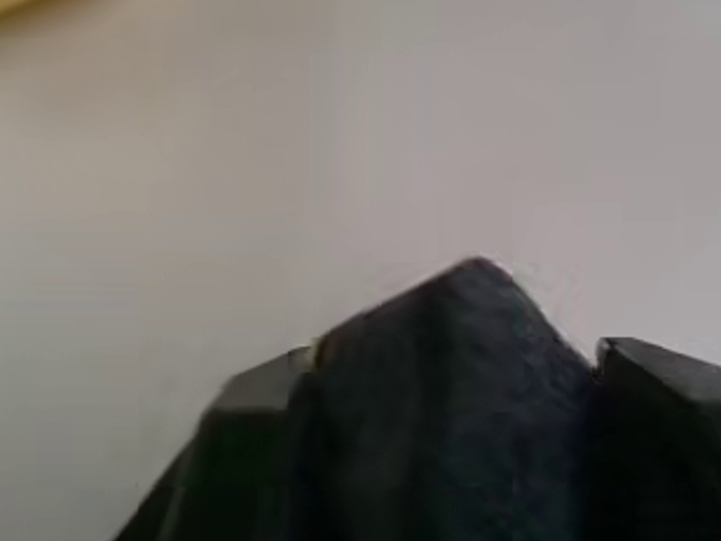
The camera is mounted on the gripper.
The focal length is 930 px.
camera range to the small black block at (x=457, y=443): 0.076 m
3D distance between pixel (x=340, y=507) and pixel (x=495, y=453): 0.014 m
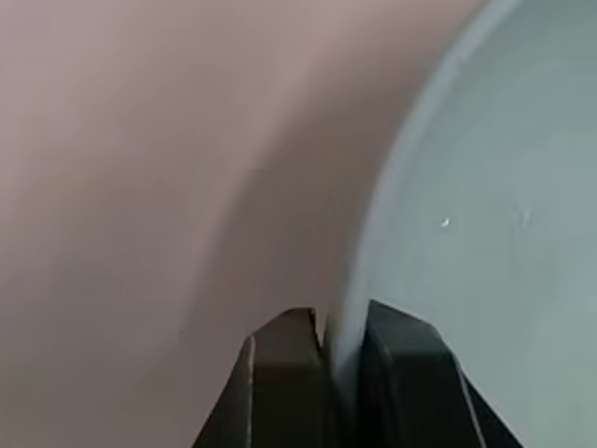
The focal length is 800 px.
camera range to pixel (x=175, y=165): 0.145 m
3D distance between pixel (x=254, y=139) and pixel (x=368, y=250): 0.073 m
